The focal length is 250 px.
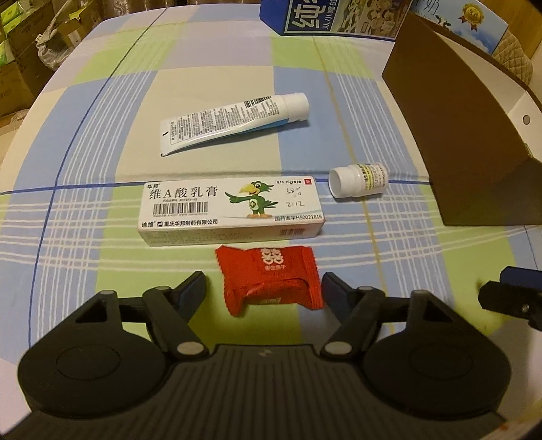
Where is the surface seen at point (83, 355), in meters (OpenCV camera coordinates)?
(-0.048, 0.037, 0.047)

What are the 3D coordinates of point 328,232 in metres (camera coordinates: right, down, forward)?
(0.050, 0.013, 0.194)

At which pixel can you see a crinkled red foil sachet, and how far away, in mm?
[271, 281], 152 mm

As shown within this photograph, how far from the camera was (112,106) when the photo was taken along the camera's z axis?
232 millimetres

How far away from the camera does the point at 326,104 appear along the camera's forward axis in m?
0.260

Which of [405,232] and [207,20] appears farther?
[207,20]

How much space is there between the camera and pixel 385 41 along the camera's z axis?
39.0cm

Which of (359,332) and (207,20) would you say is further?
(207,20)

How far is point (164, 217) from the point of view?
0.159 metres

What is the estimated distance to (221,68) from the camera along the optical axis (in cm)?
27.3

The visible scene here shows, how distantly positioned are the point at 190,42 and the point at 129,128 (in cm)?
18.9

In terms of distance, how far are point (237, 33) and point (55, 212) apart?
356 mm

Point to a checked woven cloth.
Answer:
(102, 135)

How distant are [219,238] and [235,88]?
178 millimetres

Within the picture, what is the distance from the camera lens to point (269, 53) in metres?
0.298

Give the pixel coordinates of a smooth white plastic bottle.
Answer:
(359,184)

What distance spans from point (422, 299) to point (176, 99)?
0.901 feet

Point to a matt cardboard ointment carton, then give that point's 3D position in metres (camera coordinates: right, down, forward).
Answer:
(230, 212), at (-0.023, -0.002, 0.167)

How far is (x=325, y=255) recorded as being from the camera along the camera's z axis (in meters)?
0.185

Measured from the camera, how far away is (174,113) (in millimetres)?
233

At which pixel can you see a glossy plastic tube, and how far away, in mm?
[234, 124], 213 mm

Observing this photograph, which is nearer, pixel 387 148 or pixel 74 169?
pixel 74 169
